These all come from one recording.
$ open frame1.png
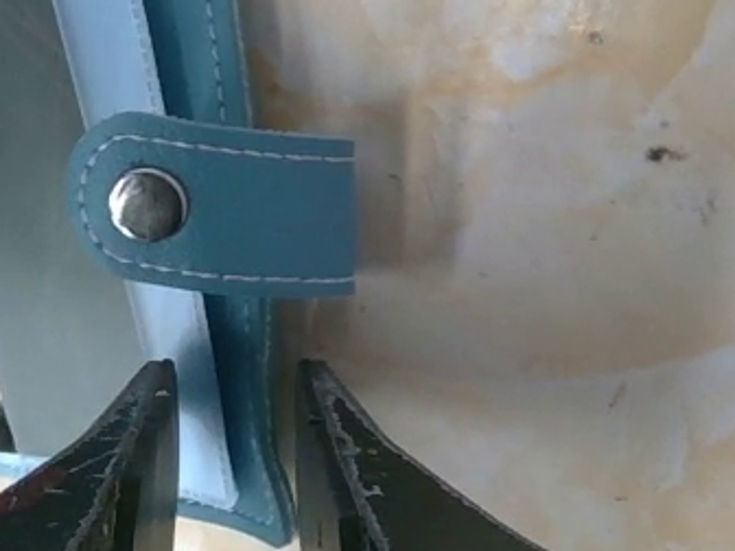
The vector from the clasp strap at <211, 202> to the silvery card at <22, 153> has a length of 44 millimetres.
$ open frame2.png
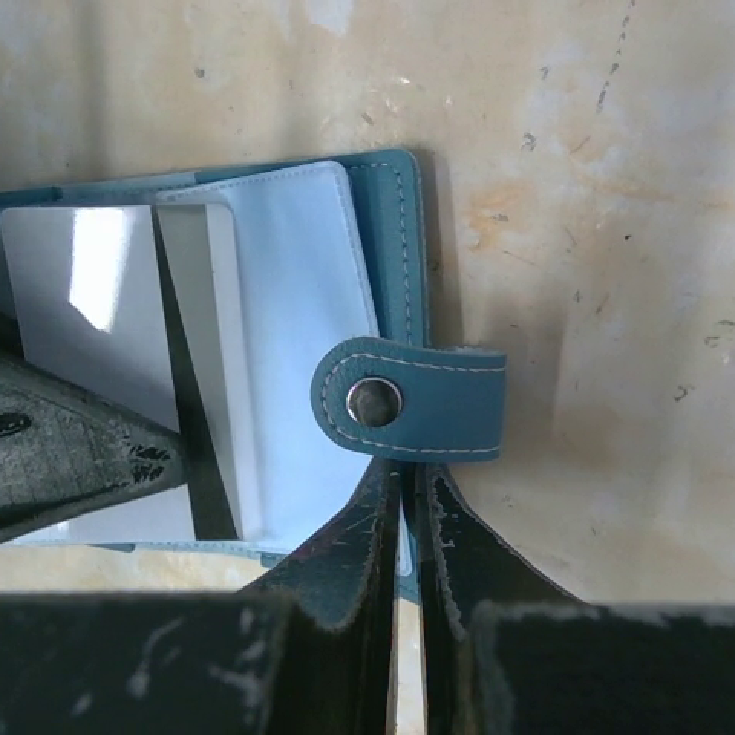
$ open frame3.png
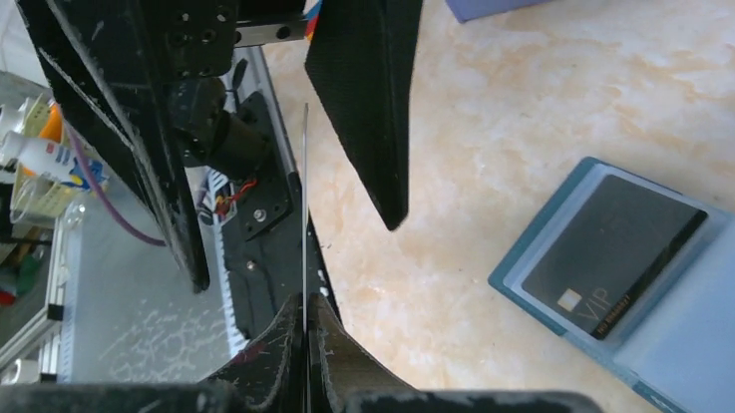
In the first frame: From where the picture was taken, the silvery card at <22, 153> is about 155 millimetres away.
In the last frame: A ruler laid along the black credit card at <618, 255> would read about 84 millimetres.
